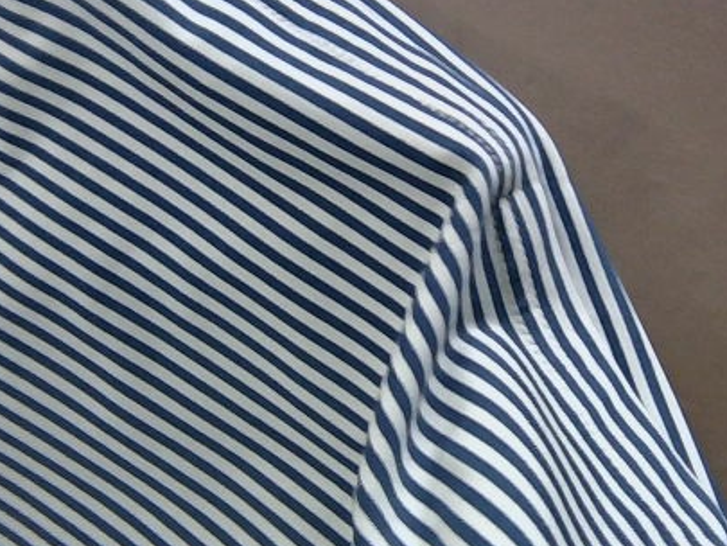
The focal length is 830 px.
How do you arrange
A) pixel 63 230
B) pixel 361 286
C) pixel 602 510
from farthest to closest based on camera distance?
pixel 63 230, pixel 361 286, pixel 602 510

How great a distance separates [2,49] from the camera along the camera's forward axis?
243mm

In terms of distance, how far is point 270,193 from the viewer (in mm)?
231

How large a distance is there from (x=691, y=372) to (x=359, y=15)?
13.1 cm

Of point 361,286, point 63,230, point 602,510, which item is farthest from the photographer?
point 63,230

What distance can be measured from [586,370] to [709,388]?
0.036 meters

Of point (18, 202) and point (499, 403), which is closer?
point (499, 403)

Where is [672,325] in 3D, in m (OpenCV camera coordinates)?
(0.083, 0.014, 0.217)

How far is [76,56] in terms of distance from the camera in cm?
23.9

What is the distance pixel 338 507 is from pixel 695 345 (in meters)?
0.108

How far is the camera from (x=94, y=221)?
245 millimetres

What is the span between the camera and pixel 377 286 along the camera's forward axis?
0.225 m

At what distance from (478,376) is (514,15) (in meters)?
0.099

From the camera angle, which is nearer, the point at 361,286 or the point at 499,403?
the point at 499,403

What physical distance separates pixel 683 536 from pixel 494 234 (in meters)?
0.089

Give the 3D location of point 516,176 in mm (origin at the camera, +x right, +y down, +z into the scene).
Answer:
(39, -24, 210)

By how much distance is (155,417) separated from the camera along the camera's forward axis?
0.809 ft

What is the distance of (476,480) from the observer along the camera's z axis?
19.1 cm

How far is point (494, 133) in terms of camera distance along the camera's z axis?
0.693 ft

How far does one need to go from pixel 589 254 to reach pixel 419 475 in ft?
0.240

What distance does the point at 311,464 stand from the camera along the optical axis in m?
0.235

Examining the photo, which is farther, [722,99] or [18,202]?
[18,202]

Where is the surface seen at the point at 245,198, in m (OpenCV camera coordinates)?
(-0.033, -0.021, 0.234)
